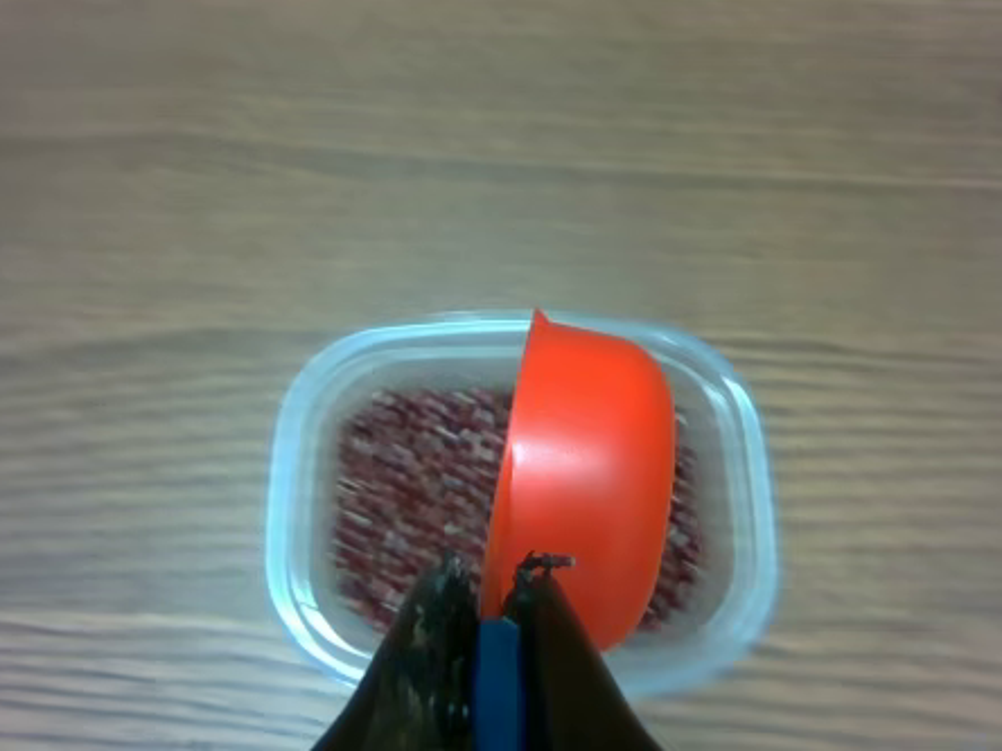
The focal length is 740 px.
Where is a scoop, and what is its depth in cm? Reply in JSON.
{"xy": [585, 483], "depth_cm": 11.5}
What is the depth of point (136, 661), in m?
0.278
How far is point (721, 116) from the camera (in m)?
0.370
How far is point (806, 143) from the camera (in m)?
0.366
